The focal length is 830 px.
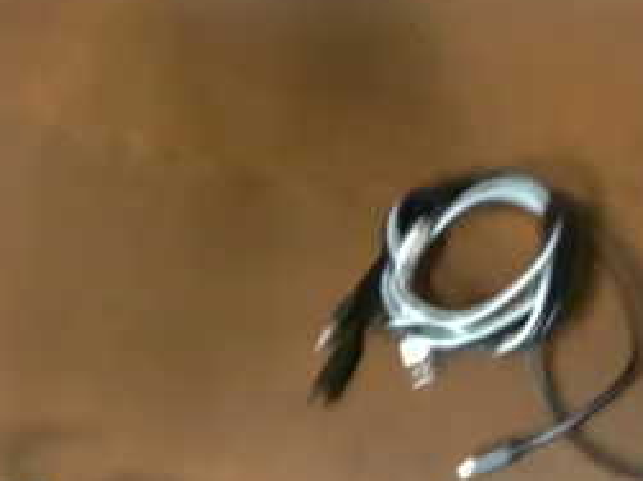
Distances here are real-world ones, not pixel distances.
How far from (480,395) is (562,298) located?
0.07 metres

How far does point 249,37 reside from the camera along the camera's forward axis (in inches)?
23.52

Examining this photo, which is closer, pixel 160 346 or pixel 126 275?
pixel 160 346

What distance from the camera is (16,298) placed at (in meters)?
0.64

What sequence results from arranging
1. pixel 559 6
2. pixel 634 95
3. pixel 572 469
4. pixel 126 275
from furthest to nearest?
pixel 126 275 → pixel 559 6 → pixel 634 95 → pixel 572 469

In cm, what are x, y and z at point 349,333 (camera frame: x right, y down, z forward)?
(1.7, 5.2, 46.4)

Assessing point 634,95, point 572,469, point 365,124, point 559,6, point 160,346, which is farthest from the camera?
point 160,346

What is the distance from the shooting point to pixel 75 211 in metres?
0.64

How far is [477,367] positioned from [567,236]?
3.22 inches

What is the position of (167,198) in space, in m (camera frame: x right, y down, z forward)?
(-0.100, -0.028, 0.587)

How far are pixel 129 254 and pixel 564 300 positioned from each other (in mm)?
313

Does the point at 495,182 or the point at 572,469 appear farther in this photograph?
the point at 495,182

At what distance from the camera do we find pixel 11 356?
0.62 meters

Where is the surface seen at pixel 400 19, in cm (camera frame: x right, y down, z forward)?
(5.1, -13.9, 52.3)

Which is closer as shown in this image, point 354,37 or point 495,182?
point 495,182

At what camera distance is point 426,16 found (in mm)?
511

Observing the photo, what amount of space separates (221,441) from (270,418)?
0.04m

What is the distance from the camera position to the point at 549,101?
0.44 m

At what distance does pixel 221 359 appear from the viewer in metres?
0.51

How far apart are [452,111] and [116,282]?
0.851 feet

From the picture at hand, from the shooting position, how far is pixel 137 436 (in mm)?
529

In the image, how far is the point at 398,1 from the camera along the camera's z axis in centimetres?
52.9

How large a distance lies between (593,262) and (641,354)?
53 mm
